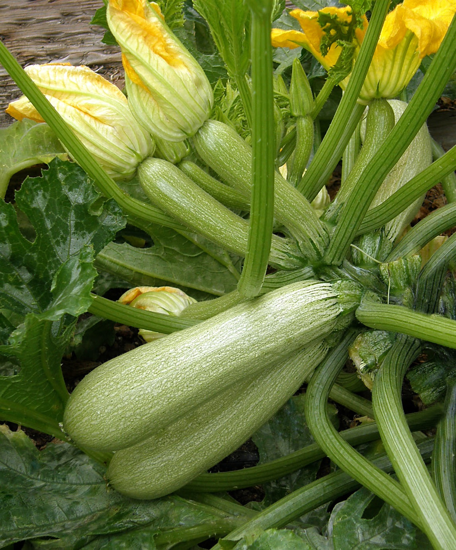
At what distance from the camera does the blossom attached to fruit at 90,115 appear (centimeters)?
54.3 cm

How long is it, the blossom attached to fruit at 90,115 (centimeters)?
9.3 cm

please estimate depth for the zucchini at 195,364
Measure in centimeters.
49.0 cm

